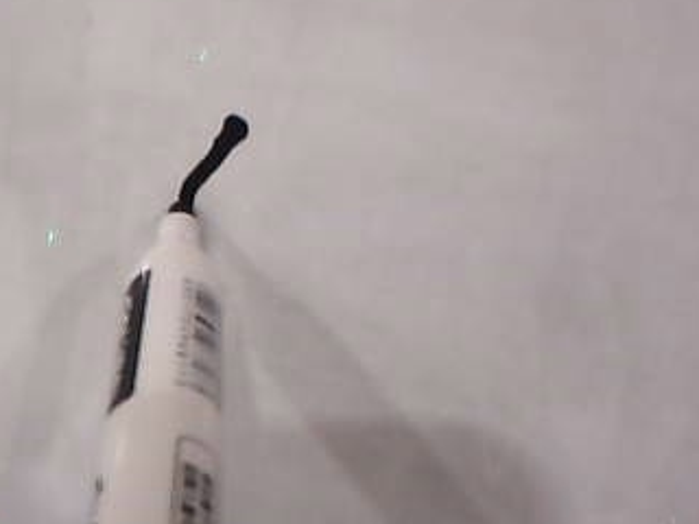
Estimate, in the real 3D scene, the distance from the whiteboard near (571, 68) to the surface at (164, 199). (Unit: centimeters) Just about 6.8 centimeters.
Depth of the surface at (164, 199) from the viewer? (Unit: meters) Close to 0.166 meters.
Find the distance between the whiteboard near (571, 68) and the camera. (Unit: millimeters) Maybe 152 millimeters.
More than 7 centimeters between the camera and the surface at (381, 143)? yes
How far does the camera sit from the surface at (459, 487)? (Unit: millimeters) The depth is 170 millimeters.
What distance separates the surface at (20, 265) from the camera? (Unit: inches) Close to 6.8 inches.
